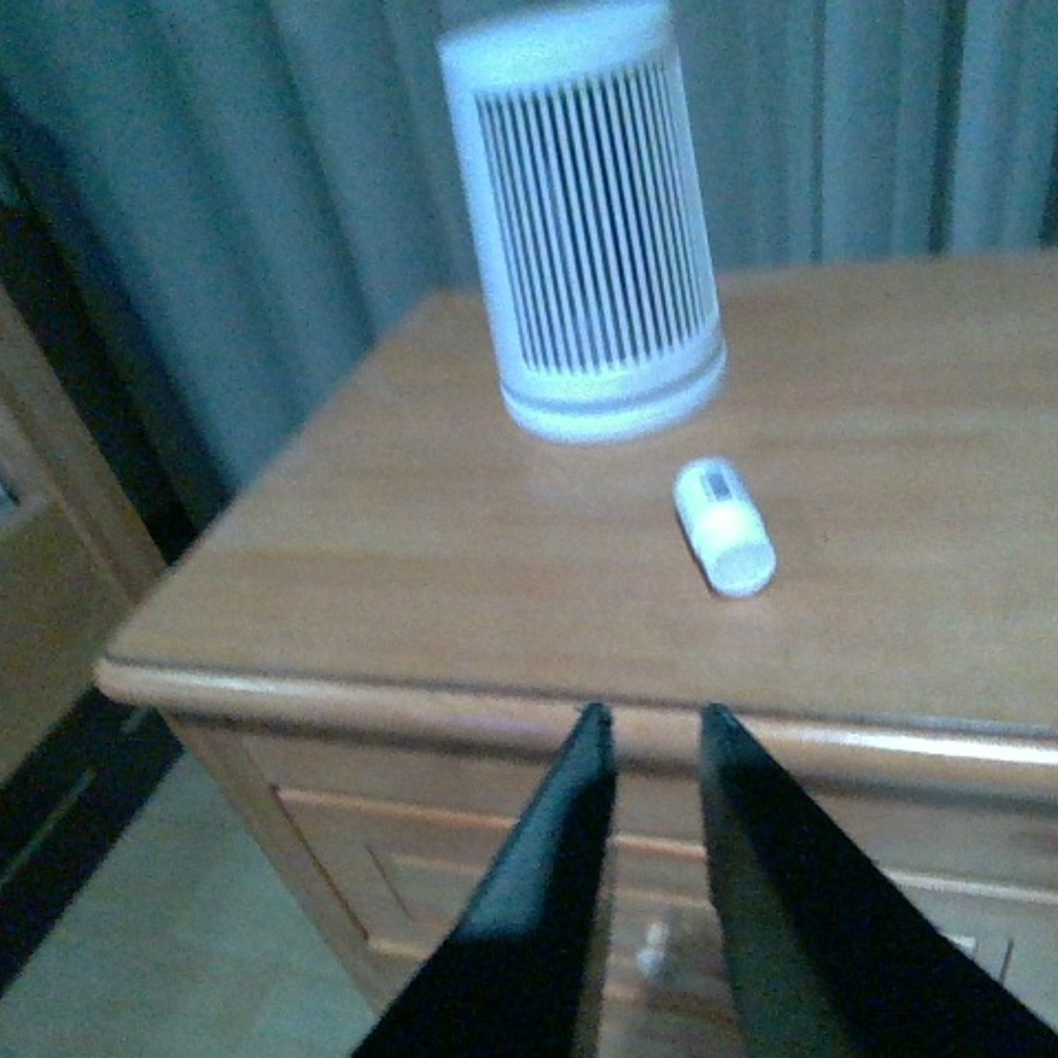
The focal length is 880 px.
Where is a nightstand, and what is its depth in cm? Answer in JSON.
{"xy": [973, 508], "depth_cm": 39.7}
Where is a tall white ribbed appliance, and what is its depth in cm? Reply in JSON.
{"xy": [580, 221], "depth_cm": 43.6}
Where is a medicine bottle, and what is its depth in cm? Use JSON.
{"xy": [724, 527], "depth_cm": 36.4}
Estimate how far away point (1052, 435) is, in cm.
43.1
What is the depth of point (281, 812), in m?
0.458
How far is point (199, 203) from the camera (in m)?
0.889
